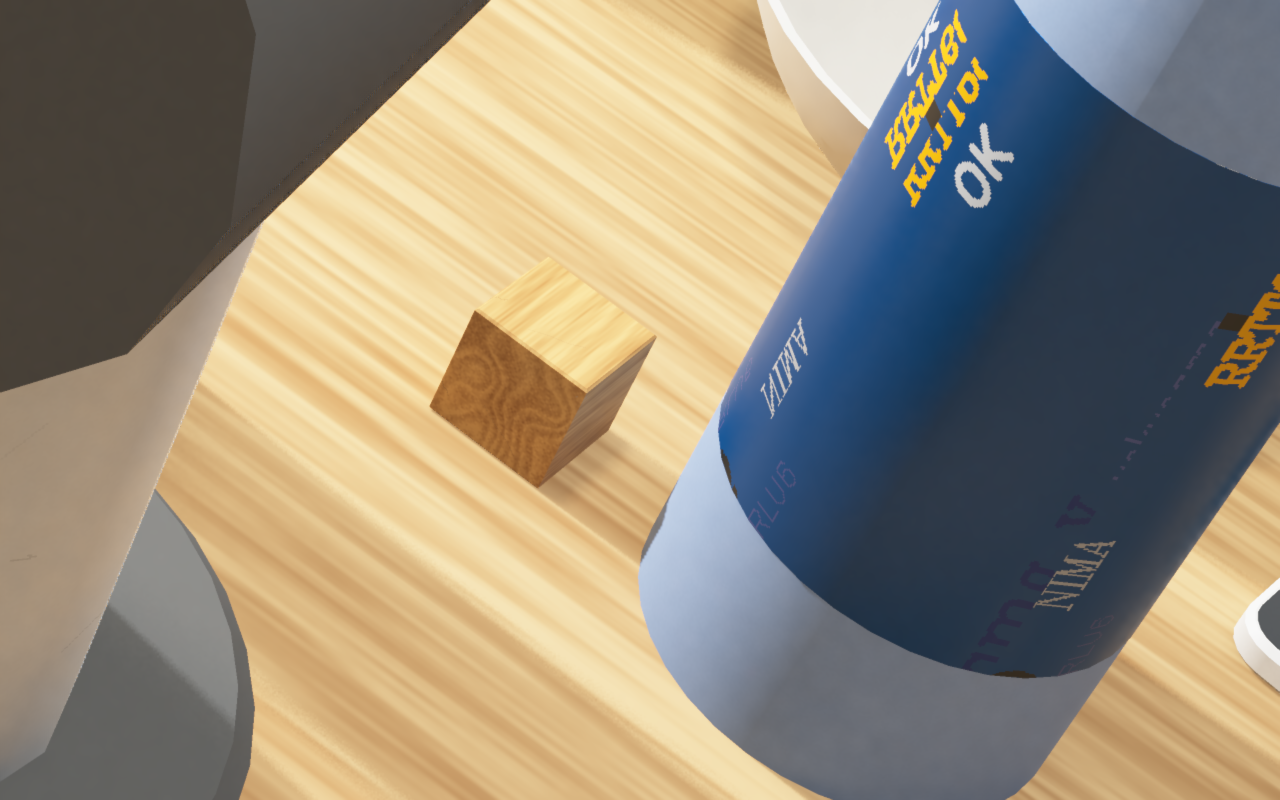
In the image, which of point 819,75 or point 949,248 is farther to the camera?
point 819,75

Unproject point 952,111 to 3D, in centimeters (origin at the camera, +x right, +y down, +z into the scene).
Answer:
(5.1, -4.7, 55.0)

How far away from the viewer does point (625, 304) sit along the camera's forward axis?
0.703 metres

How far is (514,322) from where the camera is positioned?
63.9 centimetres

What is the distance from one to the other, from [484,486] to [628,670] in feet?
0.160

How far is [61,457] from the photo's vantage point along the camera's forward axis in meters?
0.445

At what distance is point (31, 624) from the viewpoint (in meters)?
0.469

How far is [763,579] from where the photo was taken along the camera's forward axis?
1.974 ft

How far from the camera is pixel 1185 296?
21.23 inches

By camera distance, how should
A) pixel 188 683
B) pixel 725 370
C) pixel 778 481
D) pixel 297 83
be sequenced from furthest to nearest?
pixel 725 370 → pixel 778 481 → pixel 188 683 → pixel 297 83

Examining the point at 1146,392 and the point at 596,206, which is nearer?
the point at 1146,392

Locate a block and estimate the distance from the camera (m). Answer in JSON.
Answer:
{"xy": [542, 371], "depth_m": 0.636}

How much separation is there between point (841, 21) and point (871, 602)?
0.791ft

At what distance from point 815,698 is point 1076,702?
5.1 cm

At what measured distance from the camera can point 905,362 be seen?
0.566 m

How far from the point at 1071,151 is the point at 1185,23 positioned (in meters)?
0.030

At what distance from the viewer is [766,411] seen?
598 mm

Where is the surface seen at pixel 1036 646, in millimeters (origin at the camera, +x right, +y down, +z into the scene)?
(70, 44, 594)
